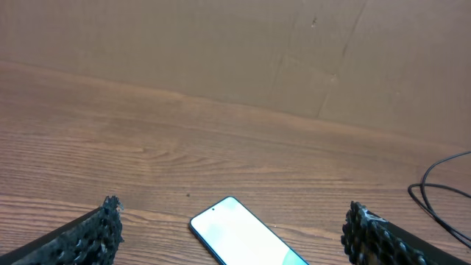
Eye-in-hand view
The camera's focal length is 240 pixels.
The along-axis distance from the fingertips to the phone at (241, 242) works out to 12 centimetres.
